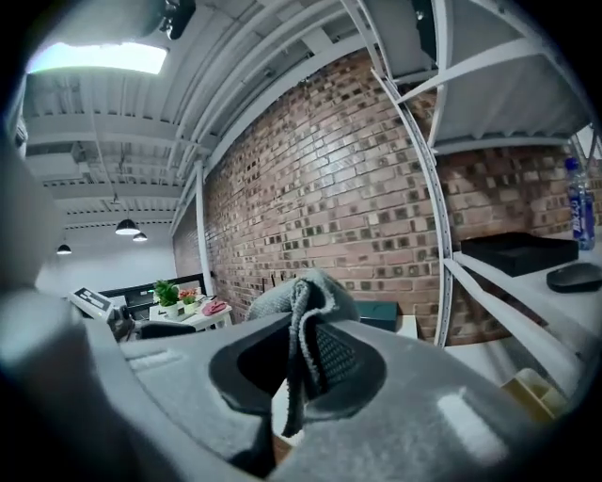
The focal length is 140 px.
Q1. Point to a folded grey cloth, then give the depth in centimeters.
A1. (316,315), 9.4 cm

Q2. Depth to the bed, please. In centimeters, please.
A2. I don't see a bed.

